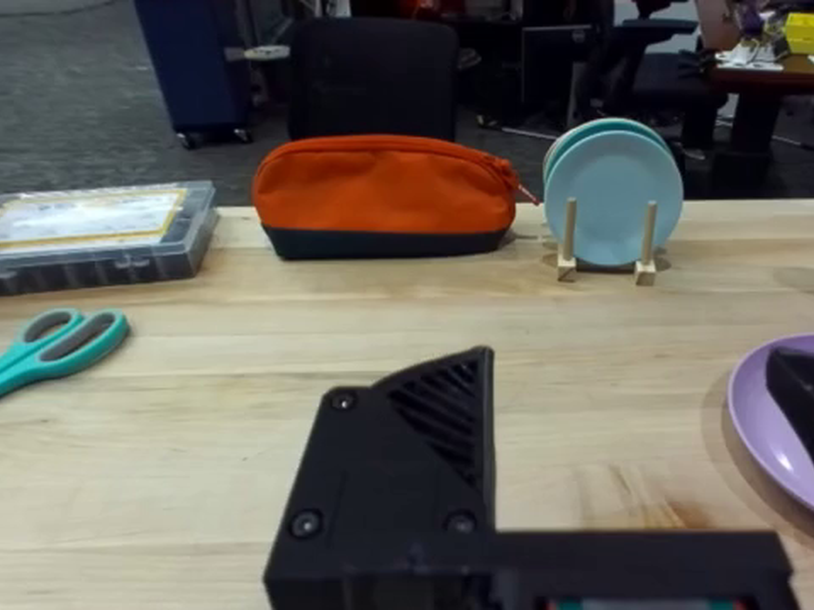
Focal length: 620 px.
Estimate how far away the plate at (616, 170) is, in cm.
51.6
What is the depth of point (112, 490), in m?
0.36
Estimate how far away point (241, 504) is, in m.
0.36
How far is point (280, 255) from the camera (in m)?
0.57
